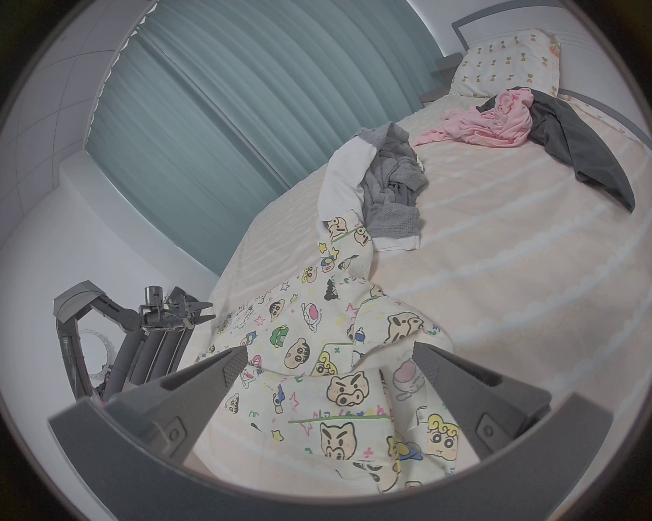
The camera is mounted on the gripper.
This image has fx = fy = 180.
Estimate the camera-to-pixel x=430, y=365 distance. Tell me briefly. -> I'd say 7.6 centimetres.
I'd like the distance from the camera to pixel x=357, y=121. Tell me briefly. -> I'd estimate 108.1 centimetres.
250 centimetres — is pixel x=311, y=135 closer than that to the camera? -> yes
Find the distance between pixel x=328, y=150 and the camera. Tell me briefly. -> About 123.2 centimetres.
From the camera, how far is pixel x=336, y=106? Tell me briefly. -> Around 100.9 centimetres.
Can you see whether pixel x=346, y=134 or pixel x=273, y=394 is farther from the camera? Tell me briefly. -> Pixel x=346, y=134 is deeper.
